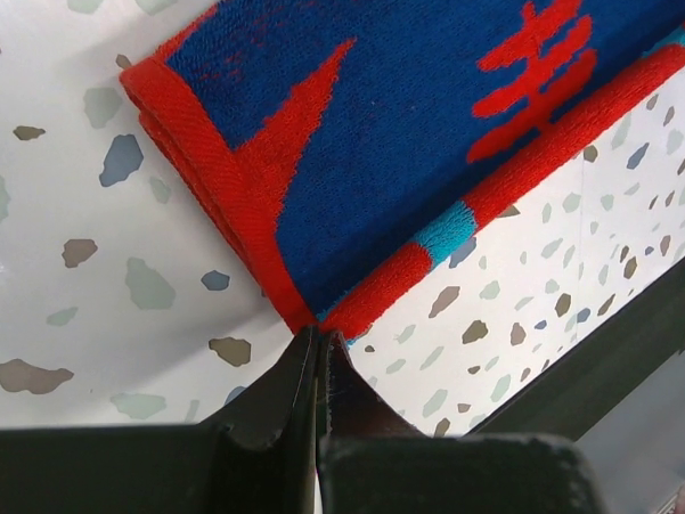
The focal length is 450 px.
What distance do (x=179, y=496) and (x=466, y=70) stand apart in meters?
0.16

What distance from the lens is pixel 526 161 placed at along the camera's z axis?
6.75 inches

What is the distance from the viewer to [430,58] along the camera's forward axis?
15.2 cm

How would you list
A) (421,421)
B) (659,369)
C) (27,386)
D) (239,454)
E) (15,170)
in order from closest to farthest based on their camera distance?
(239,454) → (15,170) → (27,386) → (421,421) → (659,369)

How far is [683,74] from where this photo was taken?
248 millimetres

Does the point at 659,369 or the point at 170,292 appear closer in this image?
the point at 170,292

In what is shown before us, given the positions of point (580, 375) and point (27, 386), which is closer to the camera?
point (27, 386)

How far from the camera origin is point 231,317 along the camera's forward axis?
6.38 inches

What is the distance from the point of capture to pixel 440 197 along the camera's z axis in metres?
0.18

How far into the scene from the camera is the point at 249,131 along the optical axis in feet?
0.44

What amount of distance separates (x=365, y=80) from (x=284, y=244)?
61mm

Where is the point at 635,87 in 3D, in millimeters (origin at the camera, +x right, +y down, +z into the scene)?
(116, -67, 174)

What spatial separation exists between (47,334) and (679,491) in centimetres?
84.7

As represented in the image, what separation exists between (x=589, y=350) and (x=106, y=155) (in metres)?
0.33

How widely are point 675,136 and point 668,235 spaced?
0.08m

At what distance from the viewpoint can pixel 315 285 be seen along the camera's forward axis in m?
0.16

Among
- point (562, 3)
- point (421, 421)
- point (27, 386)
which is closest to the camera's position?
point (27, 386)

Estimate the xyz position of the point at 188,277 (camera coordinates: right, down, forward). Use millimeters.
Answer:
(-51, 7, 148)

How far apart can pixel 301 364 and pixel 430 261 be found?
7.5cm

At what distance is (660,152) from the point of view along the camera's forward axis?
0.27 m

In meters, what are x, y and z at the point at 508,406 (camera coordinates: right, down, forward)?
(0.111, 0.100, 0.294)

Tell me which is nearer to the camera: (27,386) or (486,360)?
(27,386)

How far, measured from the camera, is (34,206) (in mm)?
118
